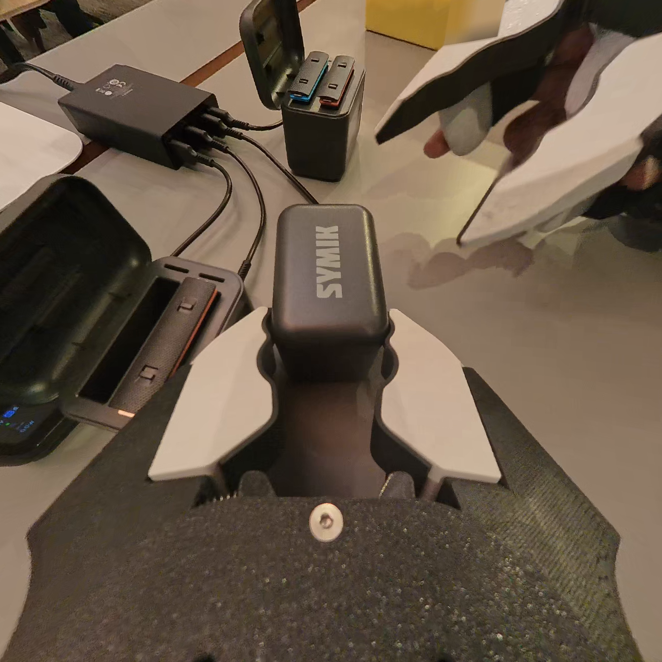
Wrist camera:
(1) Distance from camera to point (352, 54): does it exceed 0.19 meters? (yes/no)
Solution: Yes
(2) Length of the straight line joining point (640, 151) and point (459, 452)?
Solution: I get 11.4 centimeters.
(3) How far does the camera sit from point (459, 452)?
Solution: Close to 6.5 centimeters.
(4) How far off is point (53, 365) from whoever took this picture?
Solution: Estimated at 10.8 centimeters.
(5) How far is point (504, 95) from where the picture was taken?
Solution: Looks like 14.9 centimeters.
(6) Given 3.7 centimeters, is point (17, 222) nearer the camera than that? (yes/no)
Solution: No
